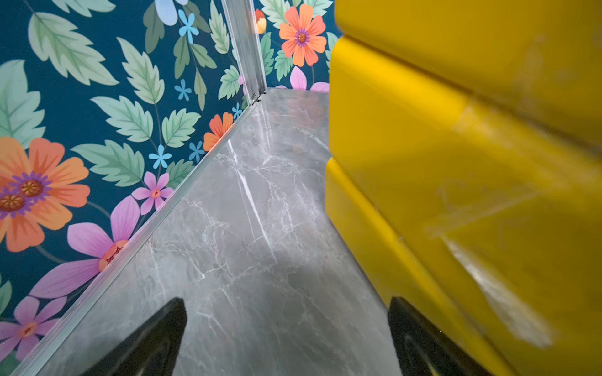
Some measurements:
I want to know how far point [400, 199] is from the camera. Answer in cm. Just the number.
10.2
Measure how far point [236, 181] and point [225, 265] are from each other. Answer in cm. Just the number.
11.0
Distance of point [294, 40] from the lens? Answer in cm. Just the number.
38.2
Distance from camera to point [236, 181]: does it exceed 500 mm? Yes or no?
No.
